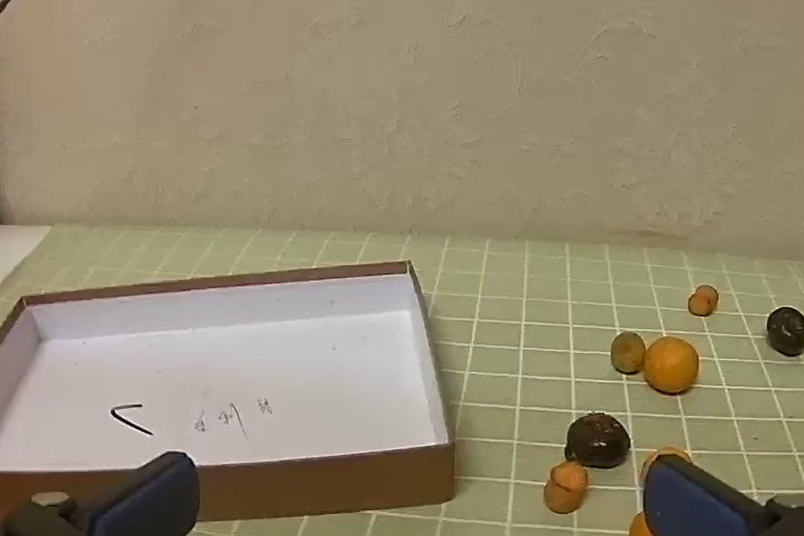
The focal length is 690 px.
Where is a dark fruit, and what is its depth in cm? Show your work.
Pixel: (597, 438)
Opposite edges: (566, 440), (629, 440)
Size in pixels = 629 - 566 = 63 px
Physical size ≈ 3.9 cm
Distance = focal length × physical size / size in pixels = 690 × 3.9 / 63 = 42.7 cm
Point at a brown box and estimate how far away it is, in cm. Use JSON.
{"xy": [300, 389], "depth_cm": 47.1}
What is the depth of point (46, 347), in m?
0.52
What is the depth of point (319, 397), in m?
0.47
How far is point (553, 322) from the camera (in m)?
0.54
